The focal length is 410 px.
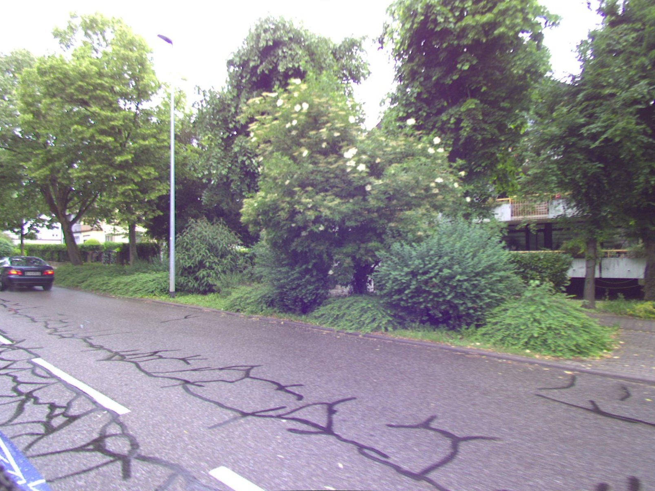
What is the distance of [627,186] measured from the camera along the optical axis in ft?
31.5

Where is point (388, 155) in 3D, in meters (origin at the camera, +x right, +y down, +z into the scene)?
(1.28, -1.85, 8.58)

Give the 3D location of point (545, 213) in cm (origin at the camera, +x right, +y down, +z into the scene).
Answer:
(1057, -150, 1975)

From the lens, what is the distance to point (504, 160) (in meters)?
12.9

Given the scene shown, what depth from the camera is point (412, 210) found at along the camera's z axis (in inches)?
325

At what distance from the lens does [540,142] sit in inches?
381

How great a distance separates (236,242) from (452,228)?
956cm

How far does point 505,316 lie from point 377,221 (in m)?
3.13

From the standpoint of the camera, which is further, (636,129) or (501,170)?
(501,170)

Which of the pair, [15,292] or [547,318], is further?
[15,292]

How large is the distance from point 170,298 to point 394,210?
29.9ft

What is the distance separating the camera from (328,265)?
388 inches

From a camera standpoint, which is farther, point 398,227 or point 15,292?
point 15,292

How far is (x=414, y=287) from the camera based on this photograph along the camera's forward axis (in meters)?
7.73

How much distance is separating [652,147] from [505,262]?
5.23m

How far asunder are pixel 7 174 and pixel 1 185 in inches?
76.3

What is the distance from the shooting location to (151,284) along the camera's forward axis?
14.7m

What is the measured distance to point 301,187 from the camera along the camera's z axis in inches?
369

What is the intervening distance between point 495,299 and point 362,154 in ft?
11.9

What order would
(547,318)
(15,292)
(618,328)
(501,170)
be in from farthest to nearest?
(15,292), (501,170), (618,328), (547,318)

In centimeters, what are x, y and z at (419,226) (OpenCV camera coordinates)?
(186, -37, 820)

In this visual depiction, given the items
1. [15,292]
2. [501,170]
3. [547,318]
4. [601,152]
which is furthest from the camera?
[15,292]

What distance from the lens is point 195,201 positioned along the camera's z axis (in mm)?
21938
